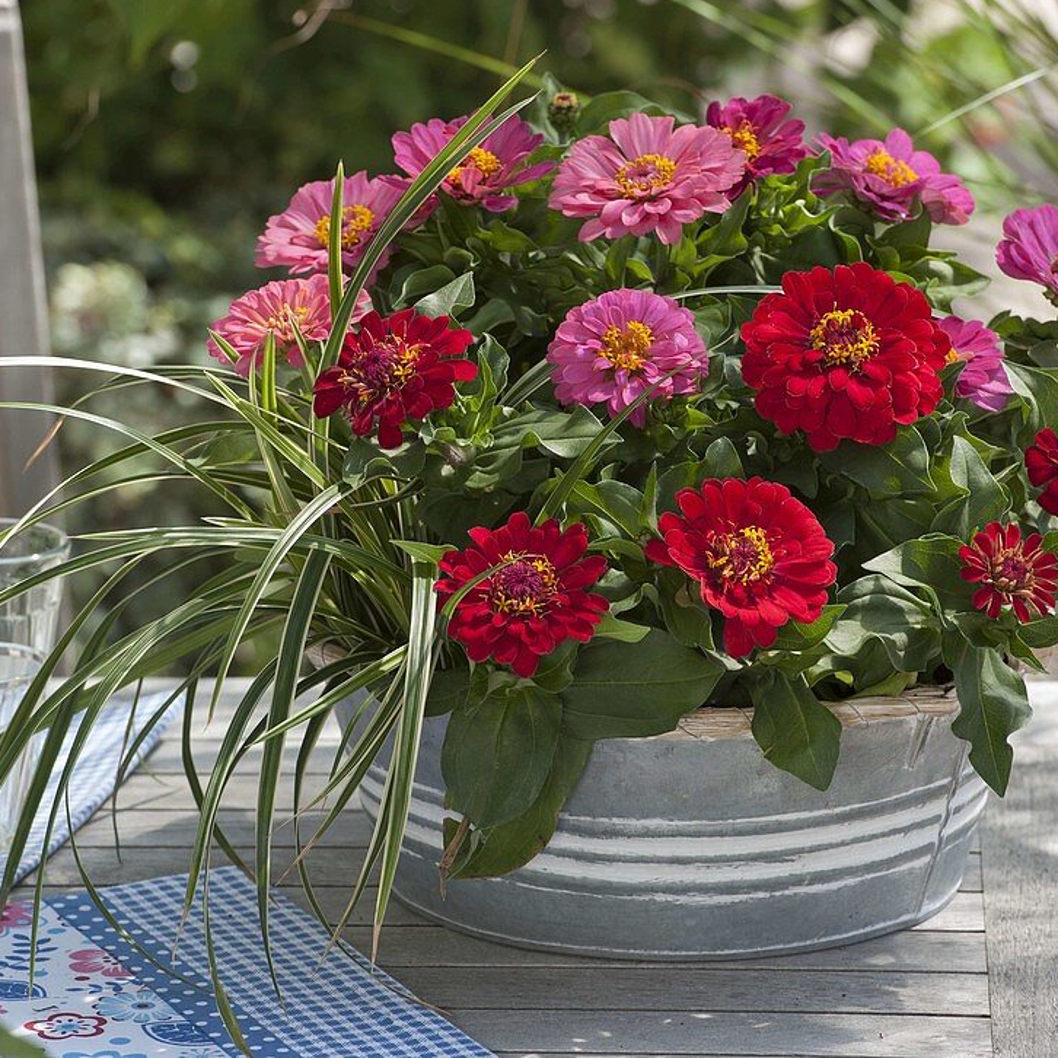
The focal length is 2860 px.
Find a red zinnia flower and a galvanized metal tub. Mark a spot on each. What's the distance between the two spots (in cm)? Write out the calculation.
Red zinnia flower: pixel (844, 356), depth ≈ 129.2 cm
Galvanized metal tub: pixel (722, 844), depth ≈ 134.7 cm
Offset in the image plane ≈ 23.2 cm
Depth offset = 134.7 - 129.2 = 5.5 cm
Straight-line distance = √(offset in the image plane² + depth offset²) = √(23.2² + 5.5²) = 23.8 cm
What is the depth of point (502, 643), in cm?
125.5
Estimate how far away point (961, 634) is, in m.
1.304
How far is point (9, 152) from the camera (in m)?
1.994
